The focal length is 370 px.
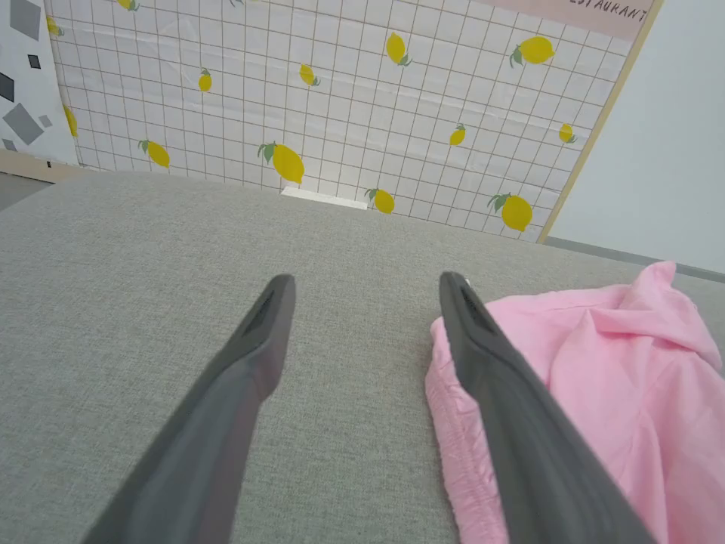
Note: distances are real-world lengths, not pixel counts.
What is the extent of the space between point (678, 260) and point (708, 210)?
0.174 m

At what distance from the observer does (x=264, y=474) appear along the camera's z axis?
0.582ft

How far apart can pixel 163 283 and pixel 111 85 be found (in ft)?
2.774

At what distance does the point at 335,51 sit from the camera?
75.8 cm

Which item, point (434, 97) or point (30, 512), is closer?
point (30, 512)

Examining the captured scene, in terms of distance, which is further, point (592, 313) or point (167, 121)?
point (167, 121)

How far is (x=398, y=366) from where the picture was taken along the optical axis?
9.53 inches

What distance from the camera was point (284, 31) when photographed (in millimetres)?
742

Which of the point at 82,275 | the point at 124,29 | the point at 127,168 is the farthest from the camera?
the point at 127,168

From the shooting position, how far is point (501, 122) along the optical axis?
2.679 feet

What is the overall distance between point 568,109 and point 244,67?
71.5cm

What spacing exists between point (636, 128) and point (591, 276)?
0.830 meters

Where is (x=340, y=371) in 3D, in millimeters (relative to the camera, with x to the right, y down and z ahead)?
(-14, 61, 231)

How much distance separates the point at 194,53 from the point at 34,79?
43.0 centimetres

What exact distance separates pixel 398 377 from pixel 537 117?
0.787m

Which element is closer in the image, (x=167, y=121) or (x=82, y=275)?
(x=82, y=275)

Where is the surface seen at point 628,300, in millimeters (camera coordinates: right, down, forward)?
(214, 23, 299)

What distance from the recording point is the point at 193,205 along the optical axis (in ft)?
1.229

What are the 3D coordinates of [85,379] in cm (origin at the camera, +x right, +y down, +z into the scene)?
(-15.4, 6.0, 19.8)

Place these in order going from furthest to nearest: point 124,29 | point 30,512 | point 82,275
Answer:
point 124,29 > point 82,275 > point 30,512

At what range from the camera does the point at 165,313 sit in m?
0.245

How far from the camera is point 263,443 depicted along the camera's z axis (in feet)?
0.618

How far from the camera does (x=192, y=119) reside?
862 mm
